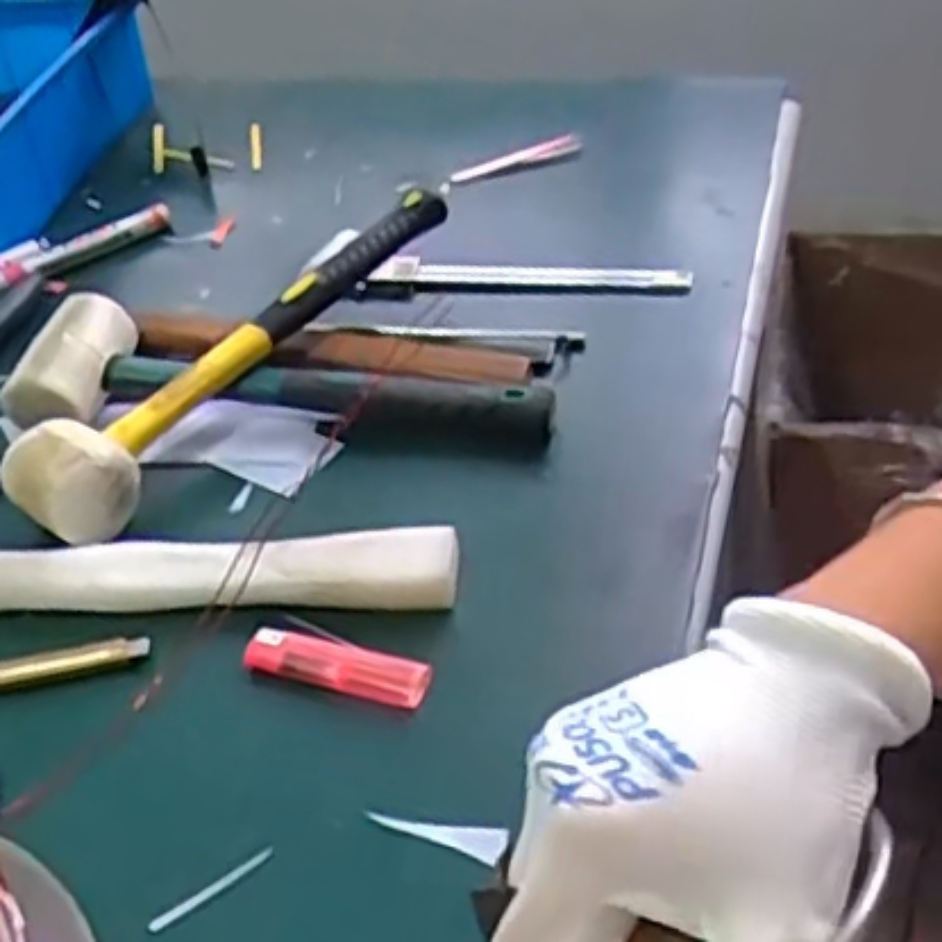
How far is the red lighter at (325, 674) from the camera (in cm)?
52.6
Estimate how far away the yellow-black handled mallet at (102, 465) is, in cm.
67.1
